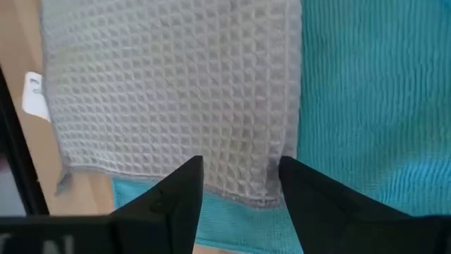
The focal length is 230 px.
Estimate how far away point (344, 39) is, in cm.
10.3
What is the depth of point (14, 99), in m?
0.203
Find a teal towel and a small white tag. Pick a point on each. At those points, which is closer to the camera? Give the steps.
Teal towel: pixel (375, 126), depth: about 10.5 cm
Small white tag: pixel (33, 103), depth: about 19.2 cm
Comparison: 10.5 < 19.2
Closer: teal towel
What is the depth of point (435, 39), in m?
0.091
